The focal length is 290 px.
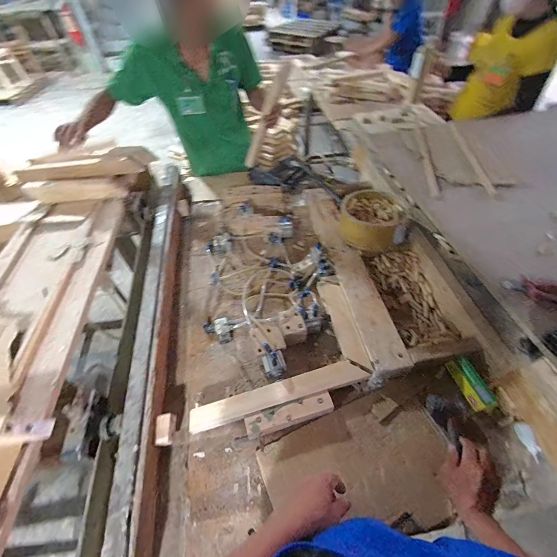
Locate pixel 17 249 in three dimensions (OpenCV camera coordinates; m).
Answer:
(-0.779, -0.088, 0.857)

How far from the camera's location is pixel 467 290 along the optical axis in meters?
0.81

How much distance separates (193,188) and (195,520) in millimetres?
1248

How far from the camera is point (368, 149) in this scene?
1.21 meters

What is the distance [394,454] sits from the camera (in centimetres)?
65.1

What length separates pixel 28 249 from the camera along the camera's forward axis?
2.868 ft

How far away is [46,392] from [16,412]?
0.05 m

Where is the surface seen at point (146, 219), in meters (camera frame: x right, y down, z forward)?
(-0.518, -0.233, 1.131)

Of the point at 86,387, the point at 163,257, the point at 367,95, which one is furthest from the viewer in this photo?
the point at 367,95

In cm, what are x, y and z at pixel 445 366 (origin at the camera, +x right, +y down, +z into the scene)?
(41.8, 21.9, 71.7)

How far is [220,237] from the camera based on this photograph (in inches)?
43.13

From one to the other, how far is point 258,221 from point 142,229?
1.517ft

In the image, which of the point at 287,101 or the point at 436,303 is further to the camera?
the point at 287,101

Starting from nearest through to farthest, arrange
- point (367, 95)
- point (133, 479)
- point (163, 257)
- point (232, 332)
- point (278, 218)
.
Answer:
point (133, 479)
point (232, 332)
point (163, 257)
point (278, 218)
point (367, 95)

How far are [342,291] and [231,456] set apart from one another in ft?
1.74

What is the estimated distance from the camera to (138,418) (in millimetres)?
628

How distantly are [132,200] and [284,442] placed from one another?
1033 millimetres

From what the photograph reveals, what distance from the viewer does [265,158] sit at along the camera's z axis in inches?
86.60

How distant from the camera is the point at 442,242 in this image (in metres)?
0.90

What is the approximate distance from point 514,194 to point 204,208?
1.14m

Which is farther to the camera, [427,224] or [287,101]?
[287,101]

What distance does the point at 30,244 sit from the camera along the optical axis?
0.89 m

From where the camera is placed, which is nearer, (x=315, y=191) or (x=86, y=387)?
(x=86, y=387)
